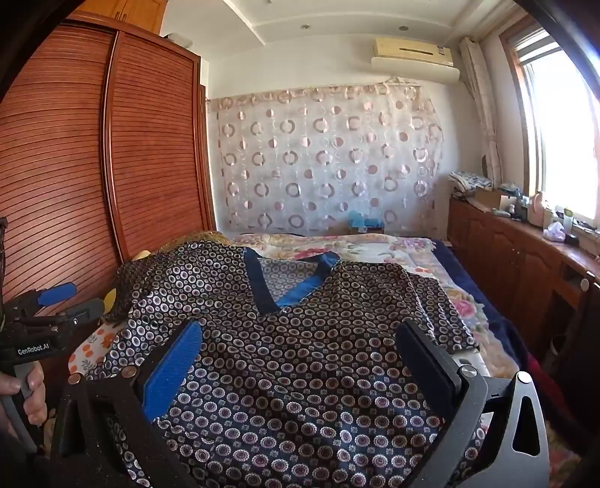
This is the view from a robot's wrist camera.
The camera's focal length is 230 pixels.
The estimated depth of the spot at pixel (383, 220) from the camera is 82.5 in.
The estimated depth of the wardrobe doors @ (149, 149) from the camera is 34.5 in.
The estimated depth of the spot at pixel (232, 182) from the camera is 88.8 in.
The estimated depth of the spot at pixel (228, 359) from the camera is 10.9 in.
The estimated depth of the spot at pixel (316, 386) from the camera is 9.4 in.
The estimated depth of the spot at pixel (126, 142) from the camera is 28.3 in.
Of the pair the spot at pixel (137, 121) and the spot at pixel (329, 184), the one farther out is the spot at pixel (329, 184).
